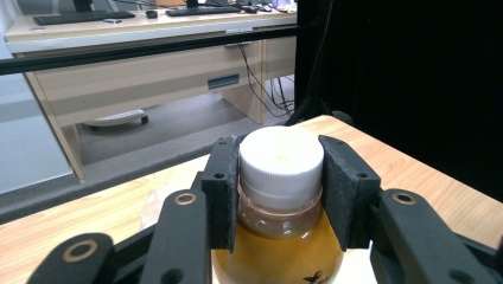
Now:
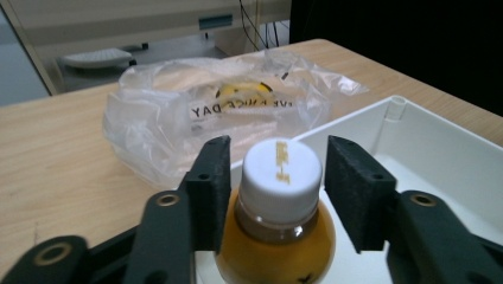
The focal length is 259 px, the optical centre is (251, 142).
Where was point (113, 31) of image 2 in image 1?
[128, 96]
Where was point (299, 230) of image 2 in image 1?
moved
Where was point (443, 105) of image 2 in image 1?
[453, 196]
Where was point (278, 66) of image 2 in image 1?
hidden
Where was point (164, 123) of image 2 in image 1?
hidden
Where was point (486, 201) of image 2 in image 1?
out of view
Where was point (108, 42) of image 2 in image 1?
[123, 106]
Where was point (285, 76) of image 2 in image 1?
hidden
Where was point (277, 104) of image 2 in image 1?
hidden
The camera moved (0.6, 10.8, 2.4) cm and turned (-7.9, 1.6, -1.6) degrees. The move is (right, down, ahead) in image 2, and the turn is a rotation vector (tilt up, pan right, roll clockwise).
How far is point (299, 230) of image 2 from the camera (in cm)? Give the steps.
Same point in image 1: it moved, so can't triangulate
Depth ≈ 8.2 cm
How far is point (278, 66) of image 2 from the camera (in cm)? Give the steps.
Same point in image 1: hidden, so can't triangulate
Depth ≈ 37.7 cm
